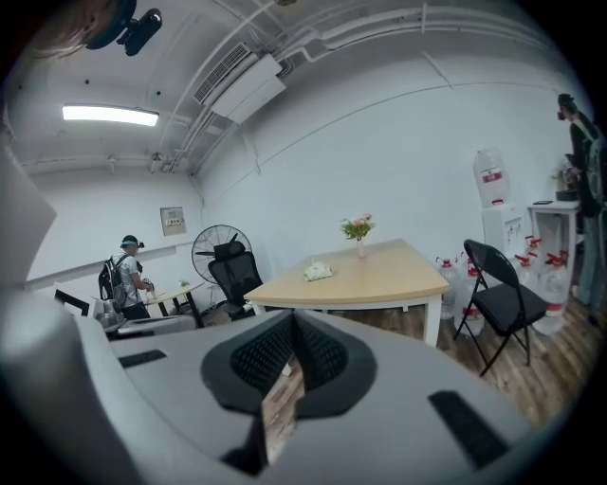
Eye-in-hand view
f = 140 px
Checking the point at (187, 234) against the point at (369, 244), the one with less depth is the point at (369, 244).
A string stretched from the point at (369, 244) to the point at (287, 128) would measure 5.6 feet.
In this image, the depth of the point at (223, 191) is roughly 7.6 feet.
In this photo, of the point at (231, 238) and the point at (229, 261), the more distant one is the point at (231, 238).
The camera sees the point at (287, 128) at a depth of 5.0 feet.
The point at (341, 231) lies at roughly 4.8 feet from the camera.
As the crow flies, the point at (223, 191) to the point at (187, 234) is 3.7 feet.
